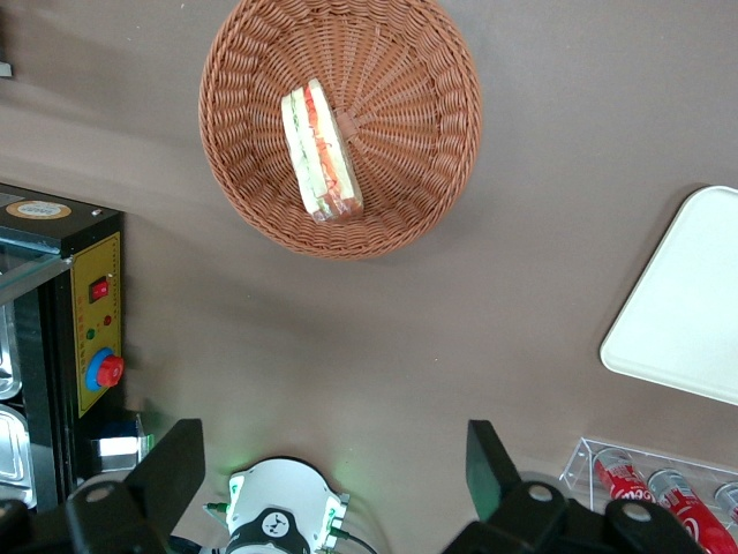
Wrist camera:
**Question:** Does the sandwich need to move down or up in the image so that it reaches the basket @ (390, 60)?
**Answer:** up

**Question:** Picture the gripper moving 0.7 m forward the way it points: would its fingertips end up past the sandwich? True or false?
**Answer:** true

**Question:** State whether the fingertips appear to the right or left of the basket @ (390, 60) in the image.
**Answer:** left

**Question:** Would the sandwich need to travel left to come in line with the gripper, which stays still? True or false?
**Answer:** false

